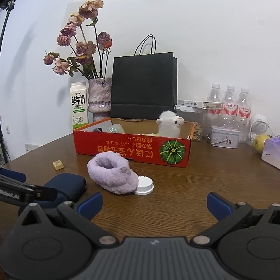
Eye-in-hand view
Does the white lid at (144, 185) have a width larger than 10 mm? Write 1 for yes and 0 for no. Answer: 1
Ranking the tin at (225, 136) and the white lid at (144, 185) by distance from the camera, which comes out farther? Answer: The tin
